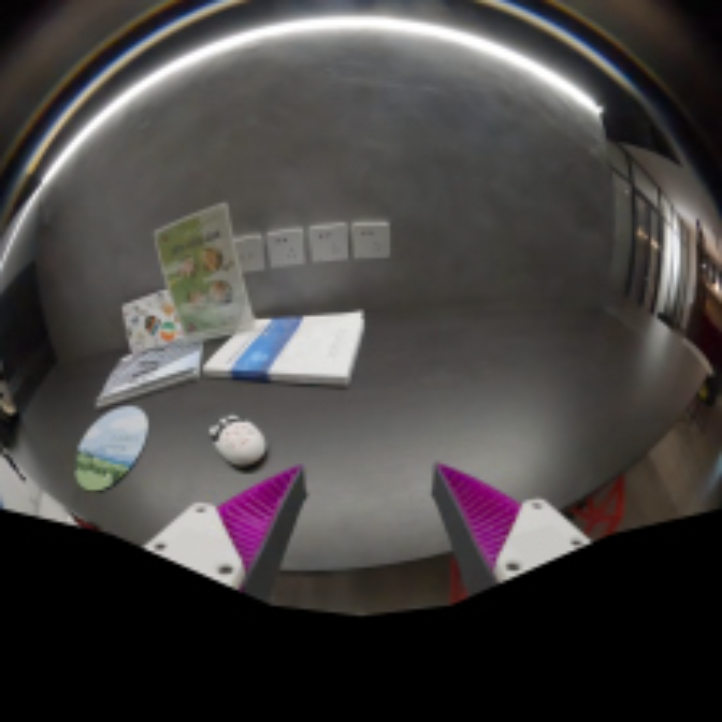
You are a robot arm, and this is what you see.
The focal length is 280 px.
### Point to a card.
(156,323)

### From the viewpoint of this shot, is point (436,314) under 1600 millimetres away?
Yep

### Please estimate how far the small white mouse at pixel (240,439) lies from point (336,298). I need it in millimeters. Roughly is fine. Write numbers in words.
Four hundred sixty-nine millimetres

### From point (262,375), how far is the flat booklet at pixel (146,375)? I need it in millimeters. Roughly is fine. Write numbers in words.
Three hundred seventeen millimetres

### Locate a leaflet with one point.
(201,272)

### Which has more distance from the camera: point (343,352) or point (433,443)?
Point (343,352)

